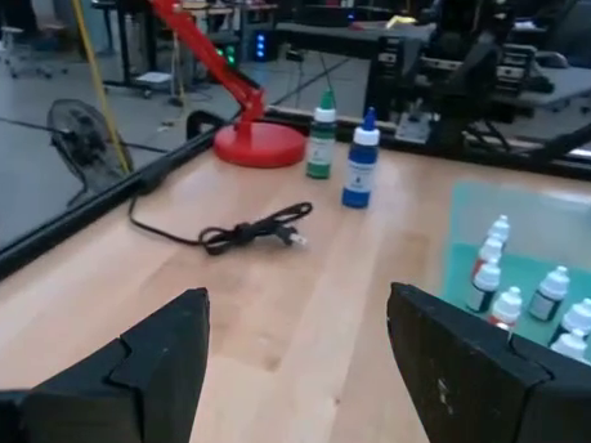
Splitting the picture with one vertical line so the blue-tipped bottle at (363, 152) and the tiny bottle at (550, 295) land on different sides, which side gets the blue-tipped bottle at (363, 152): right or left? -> Left.
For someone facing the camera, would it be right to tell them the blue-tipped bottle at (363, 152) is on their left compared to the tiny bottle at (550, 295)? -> No.
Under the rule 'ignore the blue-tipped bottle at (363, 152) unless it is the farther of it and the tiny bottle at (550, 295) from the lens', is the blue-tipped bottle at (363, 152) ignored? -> No.
